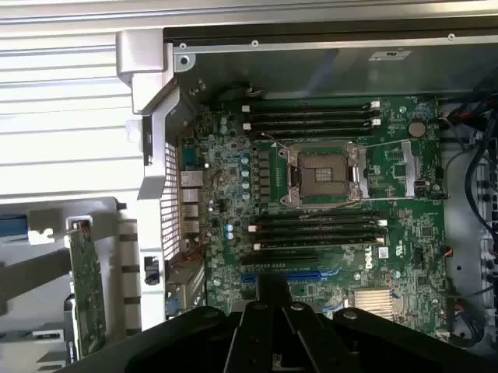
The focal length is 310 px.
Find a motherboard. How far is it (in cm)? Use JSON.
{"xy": [319, 192], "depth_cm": 35.6}
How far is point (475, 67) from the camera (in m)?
0.272
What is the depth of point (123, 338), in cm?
37.7
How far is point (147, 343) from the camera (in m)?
0.084
